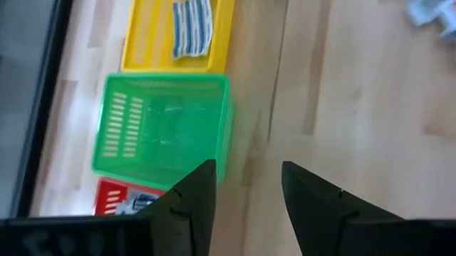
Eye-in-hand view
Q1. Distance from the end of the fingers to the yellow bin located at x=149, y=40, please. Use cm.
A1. ~23.7 cm

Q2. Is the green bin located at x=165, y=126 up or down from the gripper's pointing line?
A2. Down

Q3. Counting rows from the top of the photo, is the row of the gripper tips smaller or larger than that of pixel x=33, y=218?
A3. Smaller

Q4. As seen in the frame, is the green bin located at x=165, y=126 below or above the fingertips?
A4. Above

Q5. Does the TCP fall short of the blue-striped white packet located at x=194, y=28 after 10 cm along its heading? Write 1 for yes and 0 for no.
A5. 1

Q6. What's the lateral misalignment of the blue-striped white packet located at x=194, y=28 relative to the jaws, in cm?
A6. Left 5.5 cm

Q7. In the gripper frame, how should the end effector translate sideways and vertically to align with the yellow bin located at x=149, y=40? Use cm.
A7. Left 10.8 cm, up 6.3 cm

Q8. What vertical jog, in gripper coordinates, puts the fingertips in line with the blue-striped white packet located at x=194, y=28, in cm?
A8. Up 7.7 cm

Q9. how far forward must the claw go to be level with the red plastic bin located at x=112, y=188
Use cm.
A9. ~12.2 cm

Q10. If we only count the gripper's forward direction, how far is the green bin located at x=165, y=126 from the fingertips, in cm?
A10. ~17.8 cm

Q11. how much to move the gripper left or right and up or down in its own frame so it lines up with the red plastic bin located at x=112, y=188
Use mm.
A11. Left 142 mm, down 93 mm

